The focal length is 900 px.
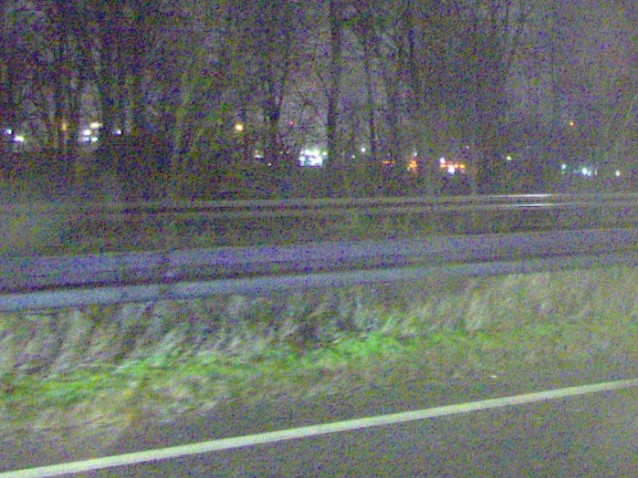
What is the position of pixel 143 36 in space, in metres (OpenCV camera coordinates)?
(-4.37, -5.01, 24.09)

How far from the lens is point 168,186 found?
19720 mm

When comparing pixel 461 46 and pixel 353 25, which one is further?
pixel 353 25

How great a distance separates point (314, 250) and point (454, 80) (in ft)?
64.9

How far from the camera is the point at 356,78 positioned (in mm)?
33261

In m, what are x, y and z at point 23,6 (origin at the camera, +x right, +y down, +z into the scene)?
(-12.22, -9.56, 40.70)

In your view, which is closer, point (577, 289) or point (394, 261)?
point (394, 261)

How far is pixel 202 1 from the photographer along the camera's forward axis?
22.8 meters

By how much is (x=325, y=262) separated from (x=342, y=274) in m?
0.15

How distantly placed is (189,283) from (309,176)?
19492 millimetres

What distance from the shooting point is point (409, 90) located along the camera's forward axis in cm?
2561

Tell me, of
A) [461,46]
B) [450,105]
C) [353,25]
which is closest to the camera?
[450,105]

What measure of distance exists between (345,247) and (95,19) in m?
24.2

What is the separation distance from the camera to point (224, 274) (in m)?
6.12

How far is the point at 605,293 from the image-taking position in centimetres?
708

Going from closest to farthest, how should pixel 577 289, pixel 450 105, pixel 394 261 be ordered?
pixel 394 261
pixel 577 289
pixel 450 105

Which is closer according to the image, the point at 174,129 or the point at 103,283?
the point at 103,283

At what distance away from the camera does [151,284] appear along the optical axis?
19.5ft

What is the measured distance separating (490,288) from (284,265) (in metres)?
1.71

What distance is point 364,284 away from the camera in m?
6.61

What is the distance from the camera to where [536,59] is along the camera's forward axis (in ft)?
98.1

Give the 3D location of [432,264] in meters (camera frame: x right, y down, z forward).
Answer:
(0.83, 0.19, 6.59)

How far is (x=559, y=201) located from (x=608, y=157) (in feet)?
17.5
